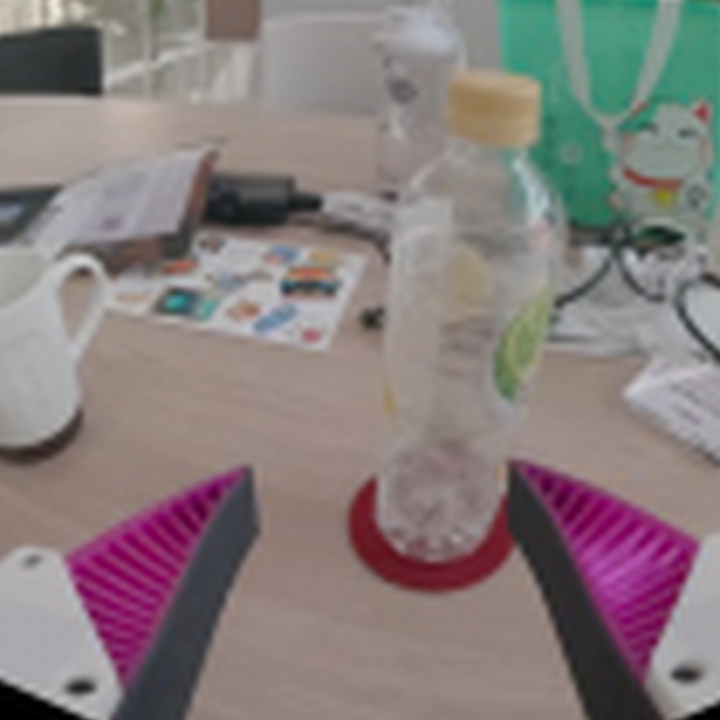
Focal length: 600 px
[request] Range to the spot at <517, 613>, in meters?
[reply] 0.266 m
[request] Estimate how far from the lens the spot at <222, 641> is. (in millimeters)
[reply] 253 mm
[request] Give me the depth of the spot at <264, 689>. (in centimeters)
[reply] 23.5 cm
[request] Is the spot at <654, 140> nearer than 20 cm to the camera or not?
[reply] no
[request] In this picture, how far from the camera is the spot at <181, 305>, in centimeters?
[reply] 47.5 cm
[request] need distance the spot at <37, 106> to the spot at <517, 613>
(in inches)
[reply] 50.1 in
